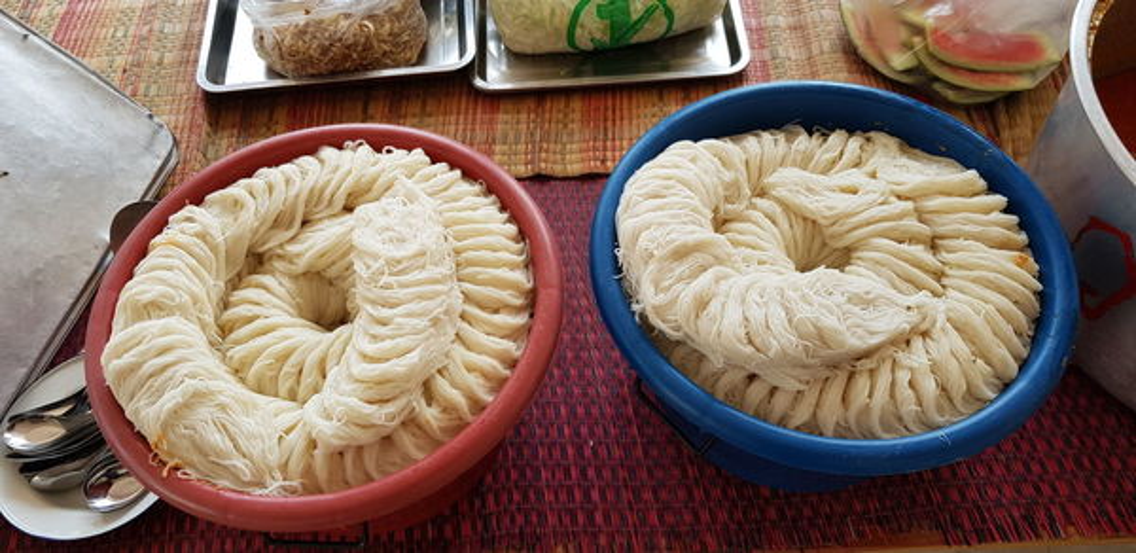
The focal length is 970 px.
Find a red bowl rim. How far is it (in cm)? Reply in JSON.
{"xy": [400, 480], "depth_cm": 68.1}
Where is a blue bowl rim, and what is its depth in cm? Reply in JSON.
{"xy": [820, 445], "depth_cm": 68.9}
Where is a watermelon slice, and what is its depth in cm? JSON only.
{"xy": [977, 76], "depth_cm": 106.9}
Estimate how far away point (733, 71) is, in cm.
113.5
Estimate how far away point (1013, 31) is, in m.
1.034
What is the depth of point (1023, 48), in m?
1.050
